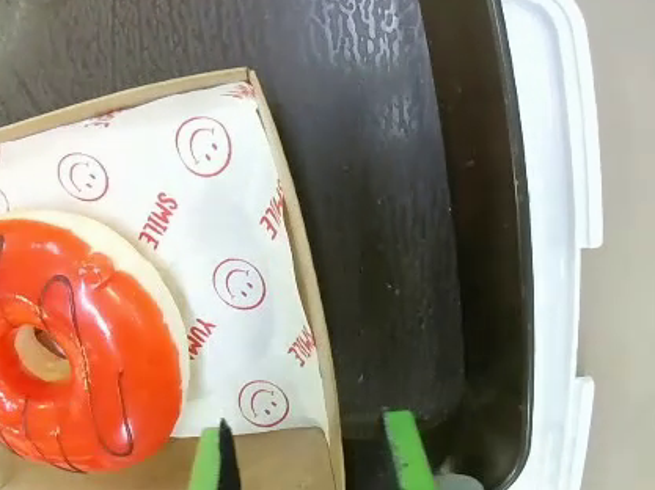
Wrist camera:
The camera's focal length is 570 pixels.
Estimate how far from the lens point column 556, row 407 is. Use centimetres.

I'd estimate 40.4 centimetres.

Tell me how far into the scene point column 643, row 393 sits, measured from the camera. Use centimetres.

Around 40.4 centimetres.

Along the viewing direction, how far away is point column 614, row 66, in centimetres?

I'd say 34.1 centimetres.

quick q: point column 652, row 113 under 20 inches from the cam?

yes

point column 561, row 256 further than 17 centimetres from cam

yes

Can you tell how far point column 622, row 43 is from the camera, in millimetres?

Around 335 millimetres.

